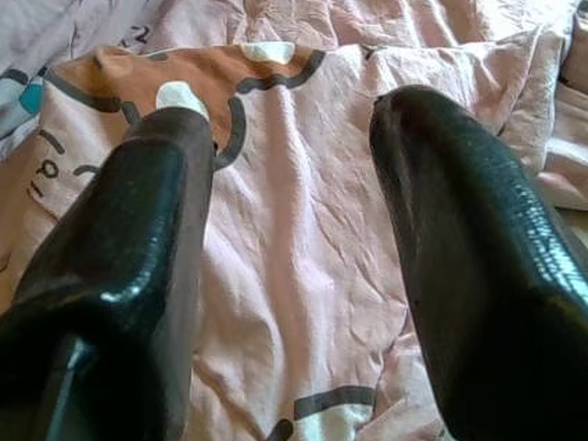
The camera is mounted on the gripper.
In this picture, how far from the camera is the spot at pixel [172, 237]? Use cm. 6.6 cm
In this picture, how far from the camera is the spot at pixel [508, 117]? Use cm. 40.4 cm
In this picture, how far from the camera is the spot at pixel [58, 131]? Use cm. 34.2 cm
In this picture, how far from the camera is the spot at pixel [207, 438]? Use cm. 32.5 cm
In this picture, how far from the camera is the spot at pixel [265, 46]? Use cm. 41.8 cm
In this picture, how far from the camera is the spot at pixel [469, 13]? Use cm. 53.7 cm
